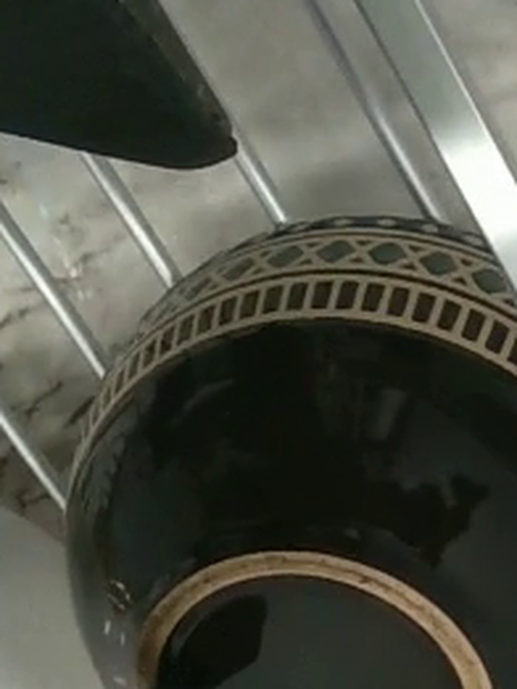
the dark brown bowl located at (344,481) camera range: 136 mm
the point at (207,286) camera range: 165 mm
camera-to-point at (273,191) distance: 229 mm
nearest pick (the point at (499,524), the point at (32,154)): the point at (499,524)
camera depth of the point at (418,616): 132 mm
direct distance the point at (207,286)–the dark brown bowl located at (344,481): 44 mm
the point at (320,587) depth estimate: 134 mm
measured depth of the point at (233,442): 142 mm
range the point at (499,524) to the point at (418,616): 16 mm
